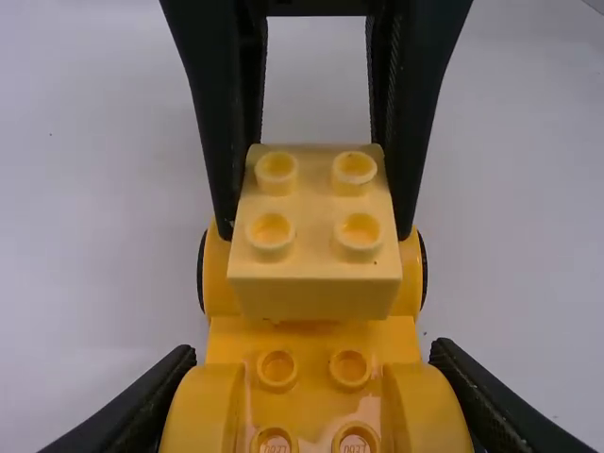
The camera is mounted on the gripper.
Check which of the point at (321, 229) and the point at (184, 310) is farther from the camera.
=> The point at (184, 310).
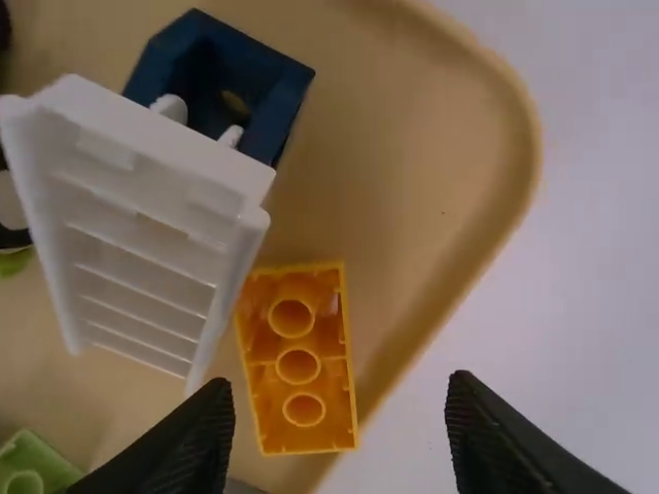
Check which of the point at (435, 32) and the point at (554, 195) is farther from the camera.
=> The point at (554, 195).
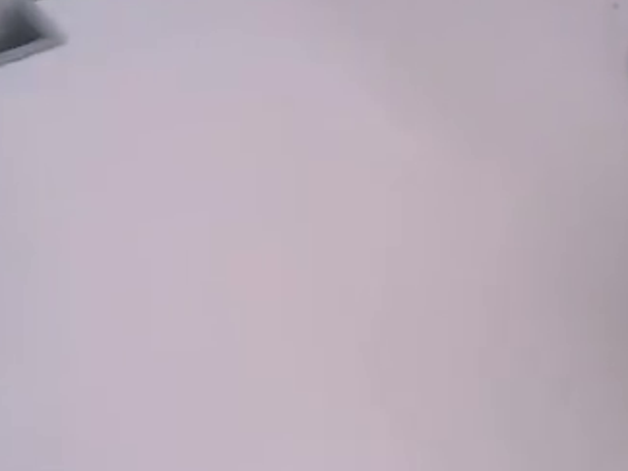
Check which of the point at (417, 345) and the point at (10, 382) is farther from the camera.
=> The point at (417, 345).
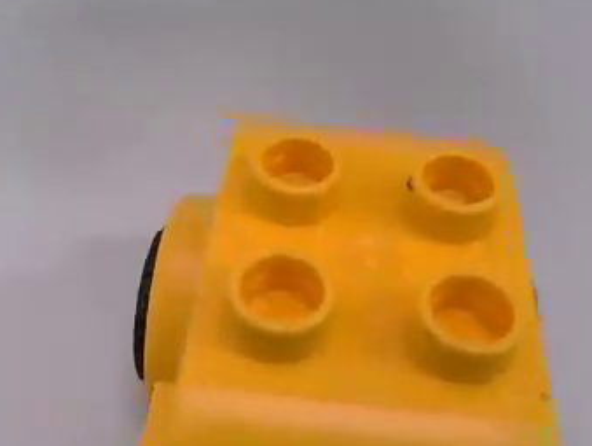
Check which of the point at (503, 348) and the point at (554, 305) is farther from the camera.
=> The point at (554, 305).
